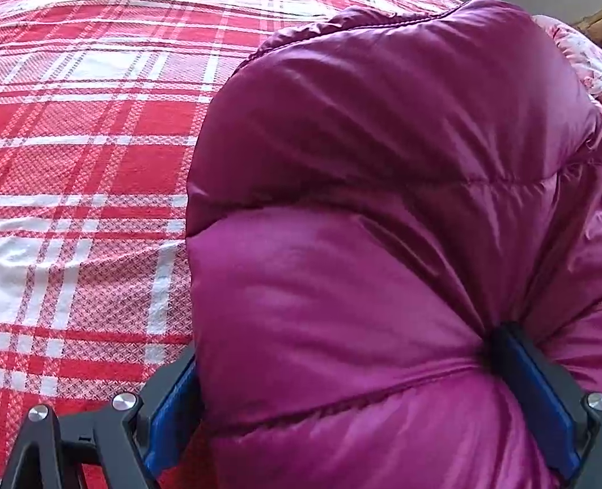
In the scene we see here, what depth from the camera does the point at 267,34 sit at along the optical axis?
27.4 centimetres

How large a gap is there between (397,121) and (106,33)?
276 millimetres

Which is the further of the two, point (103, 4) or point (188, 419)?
point (103, 4)

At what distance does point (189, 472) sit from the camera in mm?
88

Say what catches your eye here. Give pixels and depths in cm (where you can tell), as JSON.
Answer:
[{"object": "jacket", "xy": [412, 181], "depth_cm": 8.9}, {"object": "bed", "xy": [43, 124]}]

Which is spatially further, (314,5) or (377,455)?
(314,5)

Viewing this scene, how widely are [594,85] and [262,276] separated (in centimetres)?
106.7

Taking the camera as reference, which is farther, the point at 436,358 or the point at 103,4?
the point at 103,4

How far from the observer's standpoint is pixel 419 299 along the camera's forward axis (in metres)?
0.083

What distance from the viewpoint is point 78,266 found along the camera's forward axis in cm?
11.7

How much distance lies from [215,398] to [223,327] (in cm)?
1.9

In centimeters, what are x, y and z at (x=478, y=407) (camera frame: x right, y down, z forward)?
(4.2, 4.1, 7.2)

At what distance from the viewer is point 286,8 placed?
1.080 ft

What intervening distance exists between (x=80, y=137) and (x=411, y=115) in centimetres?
16.6

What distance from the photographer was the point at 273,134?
9.2 cm

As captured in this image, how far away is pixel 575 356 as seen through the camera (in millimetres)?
82

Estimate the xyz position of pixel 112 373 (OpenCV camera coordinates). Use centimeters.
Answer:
(-6.5, 4.3, 9.9)

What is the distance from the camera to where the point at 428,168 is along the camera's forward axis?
0.087 meters
